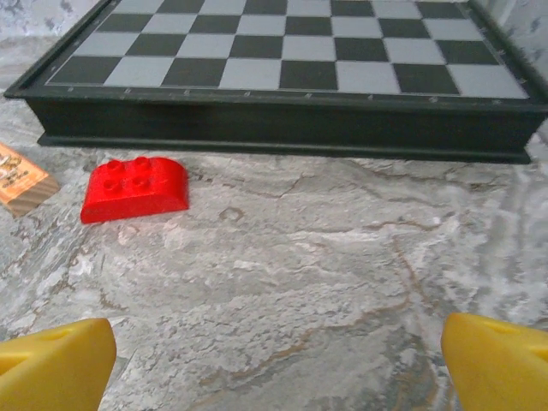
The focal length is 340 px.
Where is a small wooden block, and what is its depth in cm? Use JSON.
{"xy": [27, 186], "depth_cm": 20.2}
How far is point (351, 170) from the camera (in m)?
0.229
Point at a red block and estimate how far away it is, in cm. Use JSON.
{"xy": [143, 186], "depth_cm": 19.4}
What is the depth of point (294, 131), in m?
0.227
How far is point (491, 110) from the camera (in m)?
0.206
